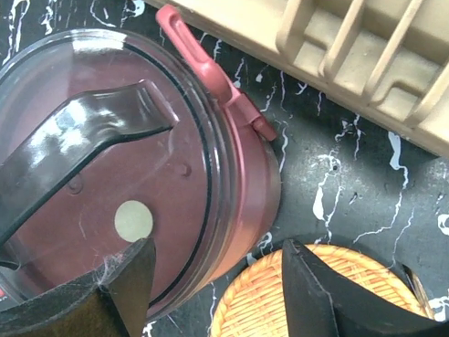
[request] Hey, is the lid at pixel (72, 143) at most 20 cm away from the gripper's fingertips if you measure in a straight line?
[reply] Yes
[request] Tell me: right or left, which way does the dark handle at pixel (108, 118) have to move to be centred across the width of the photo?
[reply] Right
